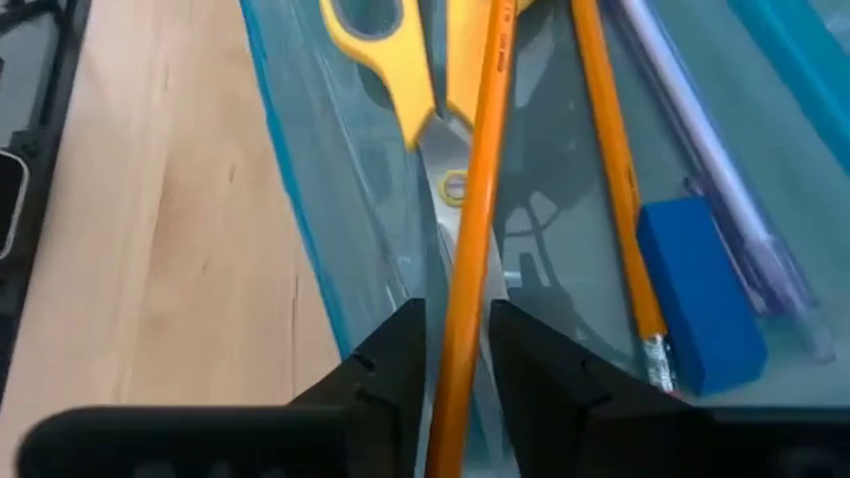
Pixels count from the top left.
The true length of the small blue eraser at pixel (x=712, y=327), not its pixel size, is 4.7 cm.
